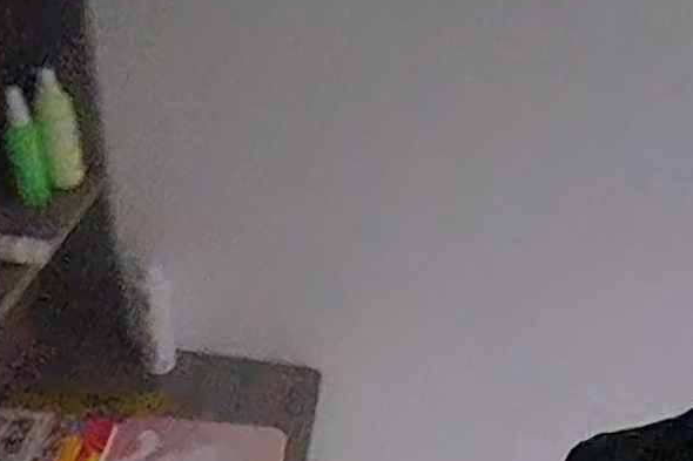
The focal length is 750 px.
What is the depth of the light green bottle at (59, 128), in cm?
78.5
